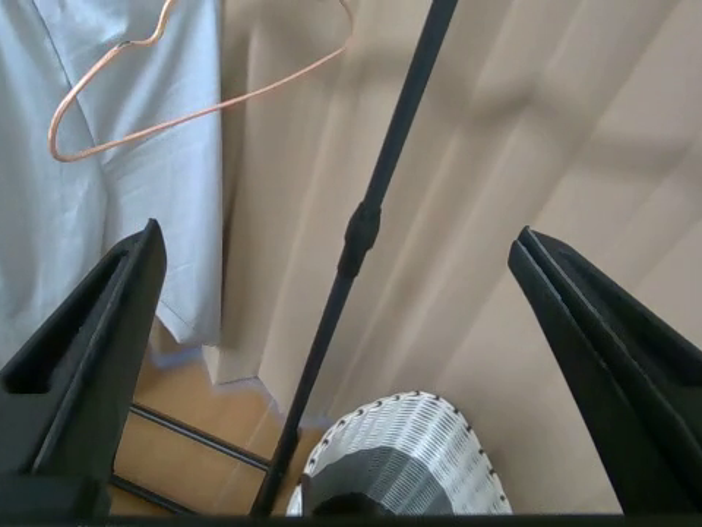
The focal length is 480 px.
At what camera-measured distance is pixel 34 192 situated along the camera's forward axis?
62.1 cm

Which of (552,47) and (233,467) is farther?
(233,467)

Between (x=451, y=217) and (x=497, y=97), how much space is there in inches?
7.79

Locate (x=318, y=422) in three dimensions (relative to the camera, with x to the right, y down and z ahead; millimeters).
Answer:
(-82, 392, 1157)

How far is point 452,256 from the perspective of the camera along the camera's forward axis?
2.670ft

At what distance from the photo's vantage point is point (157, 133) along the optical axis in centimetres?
67.6

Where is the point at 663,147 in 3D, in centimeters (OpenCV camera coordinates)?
(39.1, -14.6, 62.5)

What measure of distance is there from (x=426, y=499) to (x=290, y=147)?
2.107ft

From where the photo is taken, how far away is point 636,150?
635 mm

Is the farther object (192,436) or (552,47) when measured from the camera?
(192,436)

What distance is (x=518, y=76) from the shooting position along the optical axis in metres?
0.609

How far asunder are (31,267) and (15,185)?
138mm

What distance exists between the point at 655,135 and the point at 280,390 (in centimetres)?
91.6

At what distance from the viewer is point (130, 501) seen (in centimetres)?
91.1

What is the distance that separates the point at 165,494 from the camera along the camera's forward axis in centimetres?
93.9

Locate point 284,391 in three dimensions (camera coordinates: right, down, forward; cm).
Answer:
(-16.8, 32.3, 117.5)

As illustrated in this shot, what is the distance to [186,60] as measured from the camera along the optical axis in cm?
63.9

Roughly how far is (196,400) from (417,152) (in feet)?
2.545

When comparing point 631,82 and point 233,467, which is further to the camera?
point 233,467

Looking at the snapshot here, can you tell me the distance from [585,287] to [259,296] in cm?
90.1

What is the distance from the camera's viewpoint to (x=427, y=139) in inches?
27.06
